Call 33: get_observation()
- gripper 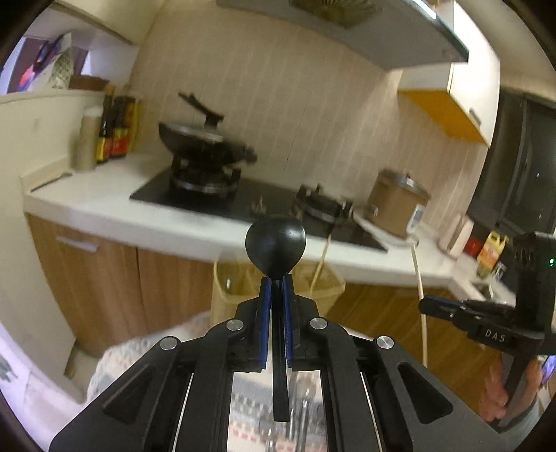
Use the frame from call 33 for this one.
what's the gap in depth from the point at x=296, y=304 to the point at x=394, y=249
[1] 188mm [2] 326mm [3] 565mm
[3] 565mm

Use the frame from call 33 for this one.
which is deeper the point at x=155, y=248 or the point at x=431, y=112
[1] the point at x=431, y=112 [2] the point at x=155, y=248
[1] the point at x=431, y=112

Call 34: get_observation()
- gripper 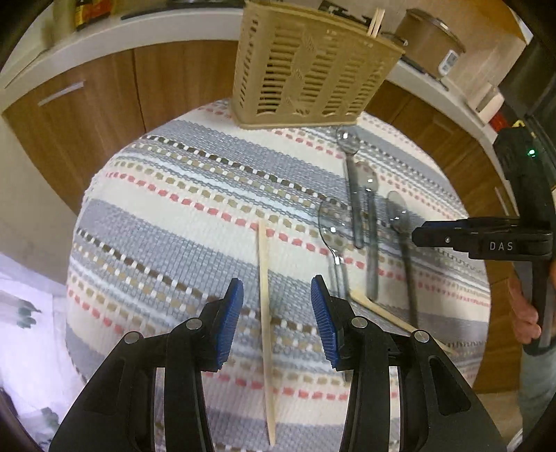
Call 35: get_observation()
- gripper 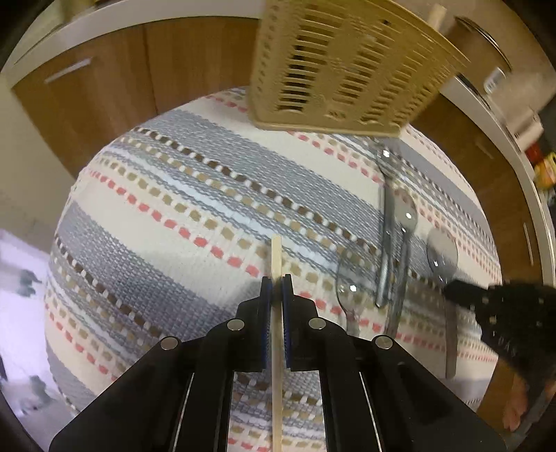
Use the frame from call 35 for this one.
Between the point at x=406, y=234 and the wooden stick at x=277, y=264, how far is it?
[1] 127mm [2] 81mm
[1] 127mm

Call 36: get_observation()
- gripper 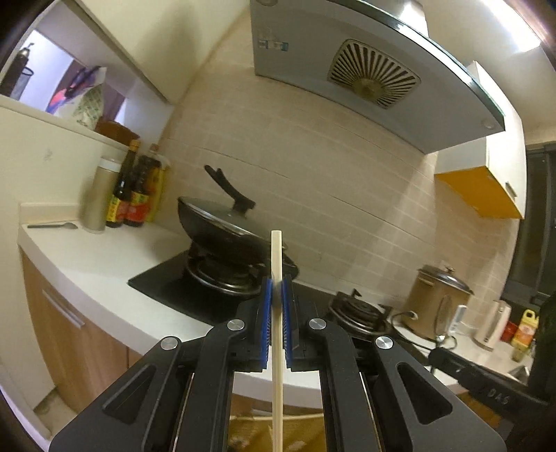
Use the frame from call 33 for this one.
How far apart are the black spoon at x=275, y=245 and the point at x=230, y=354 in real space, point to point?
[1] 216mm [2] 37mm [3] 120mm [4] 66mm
[4] 66mm

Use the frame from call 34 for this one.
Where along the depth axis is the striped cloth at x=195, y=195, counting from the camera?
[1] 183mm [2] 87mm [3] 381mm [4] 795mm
[1] 183mm

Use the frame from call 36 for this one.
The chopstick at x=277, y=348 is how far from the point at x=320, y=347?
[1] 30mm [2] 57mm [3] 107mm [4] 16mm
[2] 57mm

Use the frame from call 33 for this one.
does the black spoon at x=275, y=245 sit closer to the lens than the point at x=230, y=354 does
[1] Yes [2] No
[2] No

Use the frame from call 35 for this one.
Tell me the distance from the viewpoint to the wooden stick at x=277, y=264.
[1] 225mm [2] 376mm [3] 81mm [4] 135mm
[4] 135mm

